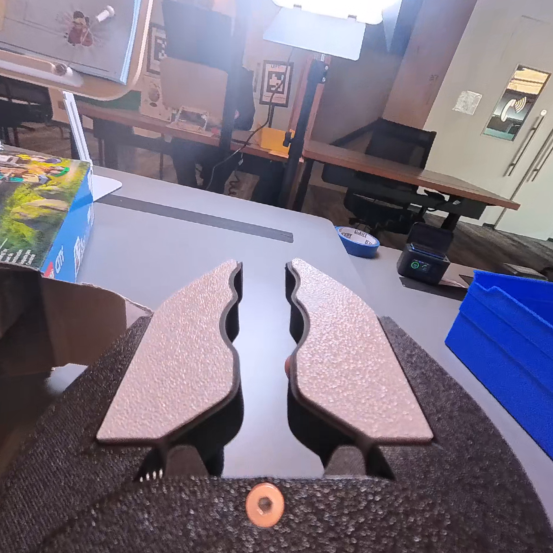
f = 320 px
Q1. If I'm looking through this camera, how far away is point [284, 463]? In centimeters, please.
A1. Approximately 19.1 cm.

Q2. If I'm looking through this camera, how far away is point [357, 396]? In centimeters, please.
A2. Approximately 7.1 cm.

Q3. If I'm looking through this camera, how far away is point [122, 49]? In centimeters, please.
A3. Approximately 37.7 cm.

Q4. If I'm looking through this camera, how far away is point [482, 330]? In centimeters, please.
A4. Approximately 36.5 cm.

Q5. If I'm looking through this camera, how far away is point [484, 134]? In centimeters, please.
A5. Approximately 440.2 cm.

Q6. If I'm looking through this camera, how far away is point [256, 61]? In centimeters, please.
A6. Approximately 262.6 cm.

